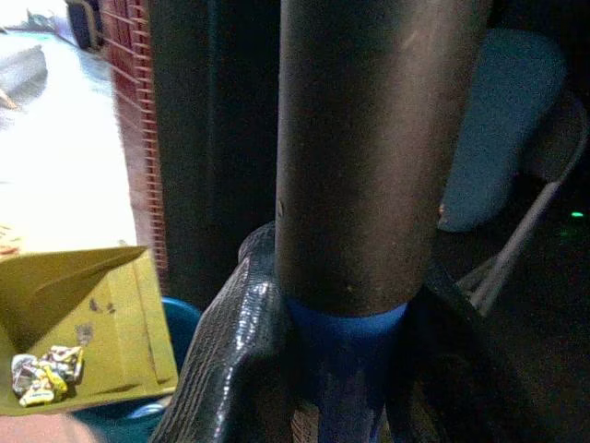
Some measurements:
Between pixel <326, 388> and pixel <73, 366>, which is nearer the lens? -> pixel <326, 388>
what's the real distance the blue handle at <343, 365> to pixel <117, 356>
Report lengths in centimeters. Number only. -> 68.8
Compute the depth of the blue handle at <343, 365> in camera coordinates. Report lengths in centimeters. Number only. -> 6.2
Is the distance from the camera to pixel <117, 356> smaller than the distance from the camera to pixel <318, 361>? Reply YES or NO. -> NO
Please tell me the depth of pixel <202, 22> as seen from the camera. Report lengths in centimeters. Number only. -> 66.4
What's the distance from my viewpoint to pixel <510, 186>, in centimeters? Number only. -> 81.7
